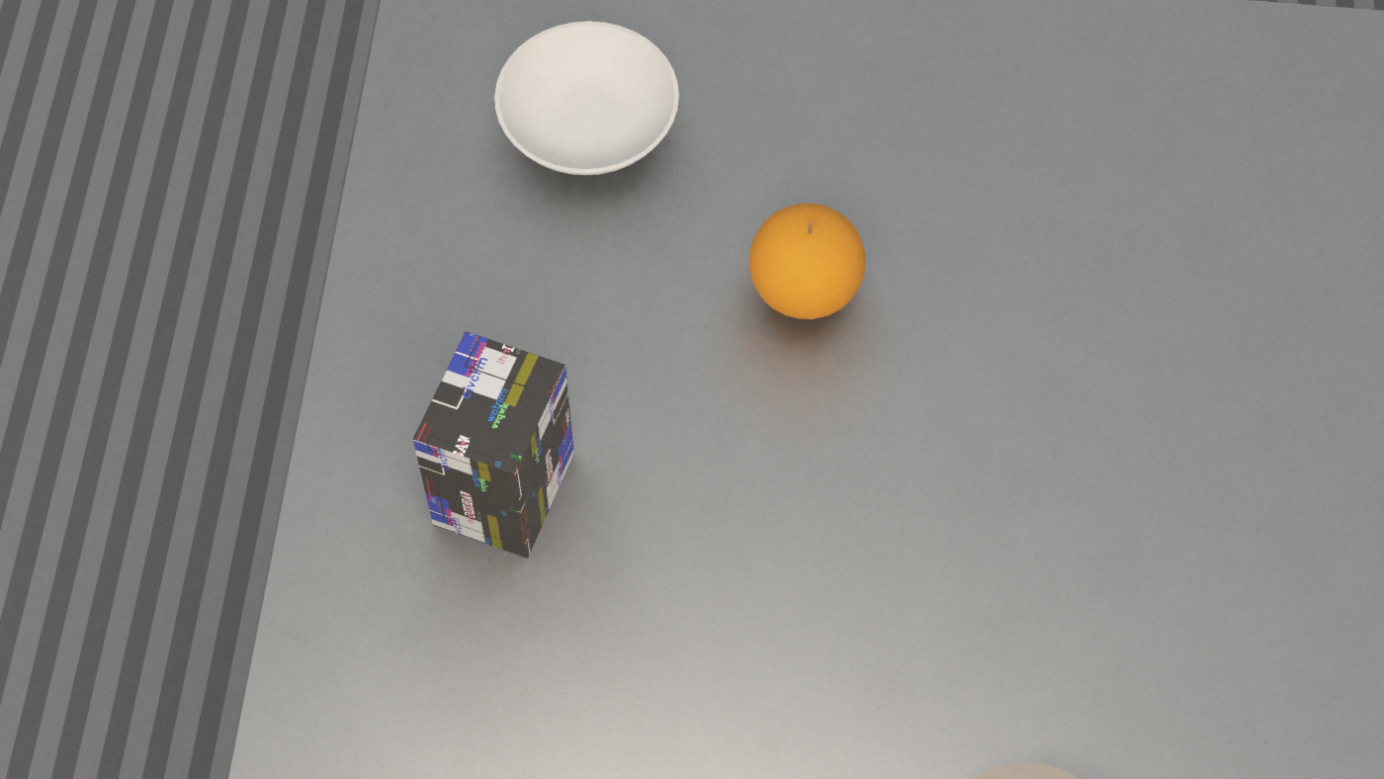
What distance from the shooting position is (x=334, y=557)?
144.8 centimetres

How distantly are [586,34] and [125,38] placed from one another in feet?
3.191

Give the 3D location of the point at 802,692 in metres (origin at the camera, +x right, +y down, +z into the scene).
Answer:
(0.066, 0.181, 1.406)

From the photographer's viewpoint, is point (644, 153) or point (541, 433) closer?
point (541, 433)

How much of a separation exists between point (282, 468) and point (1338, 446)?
1057 mm

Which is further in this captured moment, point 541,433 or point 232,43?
point 232,43

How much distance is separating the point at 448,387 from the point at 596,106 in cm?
31.0

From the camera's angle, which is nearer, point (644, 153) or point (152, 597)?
point (644, 153)

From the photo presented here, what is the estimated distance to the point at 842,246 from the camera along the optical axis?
1.479 meters

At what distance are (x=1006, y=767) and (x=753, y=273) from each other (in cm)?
35.8

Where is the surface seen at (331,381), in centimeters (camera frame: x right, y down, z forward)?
(-23.0, -0.5, 150.5)

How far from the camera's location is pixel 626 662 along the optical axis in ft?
4.643

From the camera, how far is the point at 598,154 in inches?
62.28

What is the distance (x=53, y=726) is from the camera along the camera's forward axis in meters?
2.071

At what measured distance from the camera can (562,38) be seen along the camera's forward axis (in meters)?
1.600

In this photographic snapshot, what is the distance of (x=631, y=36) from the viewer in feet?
5.229

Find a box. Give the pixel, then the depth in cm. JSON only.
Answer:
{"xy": [495, 444], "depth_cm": 135.1}

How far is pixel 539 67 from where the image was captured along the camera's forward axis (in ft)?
5.249
